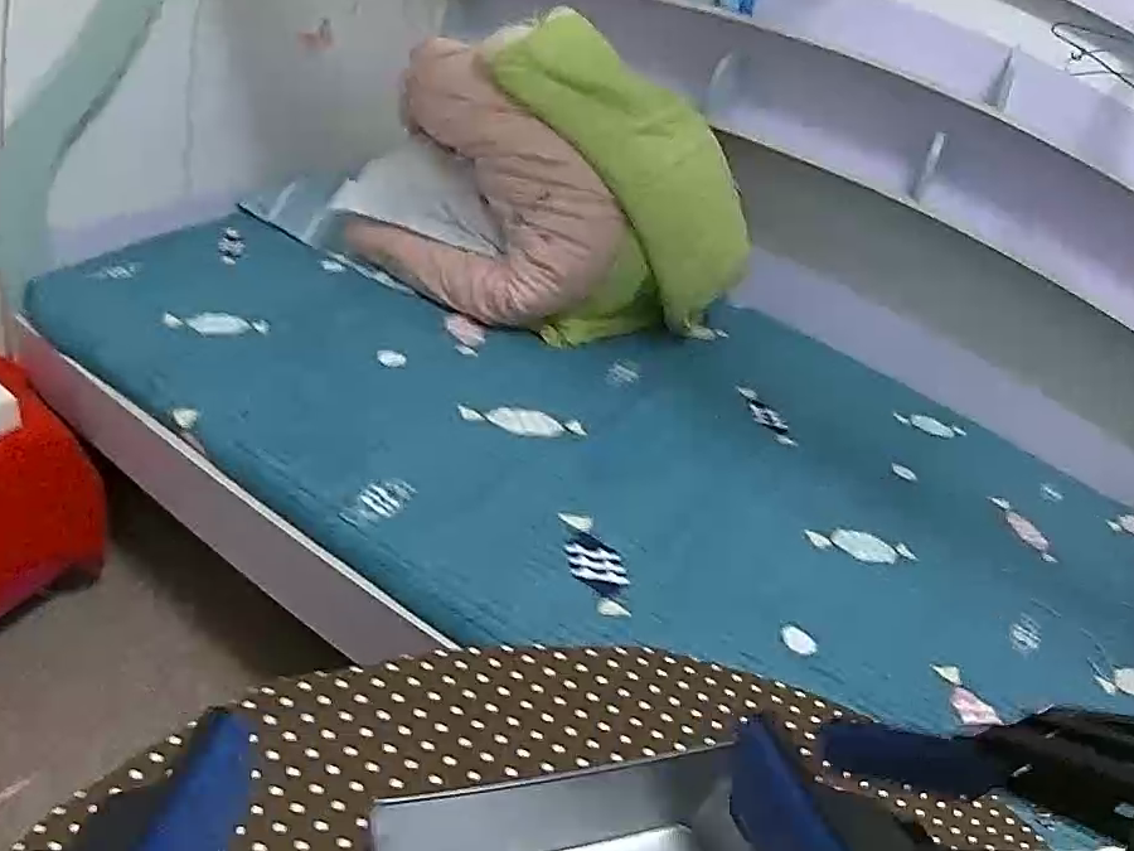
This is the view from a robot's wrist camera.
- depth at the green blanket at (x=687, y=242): 48.5 inches
